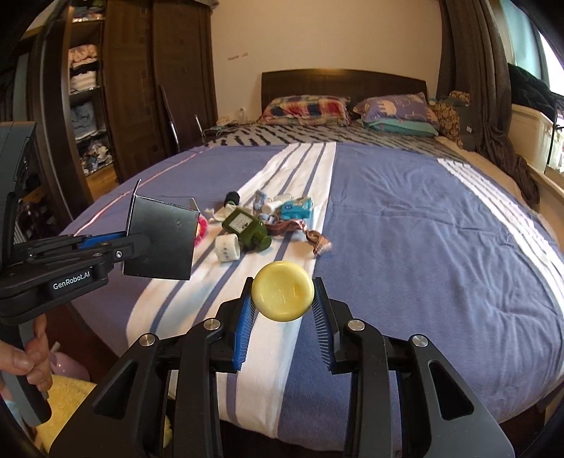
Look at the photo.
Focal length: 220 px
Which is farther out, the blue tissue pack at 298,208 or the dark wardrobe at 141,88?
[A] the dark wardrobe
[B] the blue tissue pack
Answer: [A] the dark wardrobe
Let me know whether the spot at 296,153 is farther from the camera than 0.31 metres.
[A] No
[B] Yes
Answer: [B] Yes
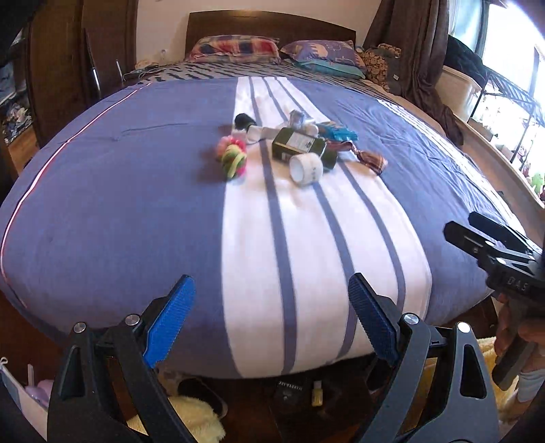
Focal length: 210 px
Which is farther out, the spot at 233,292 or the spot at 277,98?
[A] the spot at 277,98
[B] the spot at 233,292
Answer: [A] the spot at 277,98
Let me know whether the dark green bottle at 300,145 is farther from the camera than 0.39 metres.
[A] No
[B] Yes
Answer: [A] No
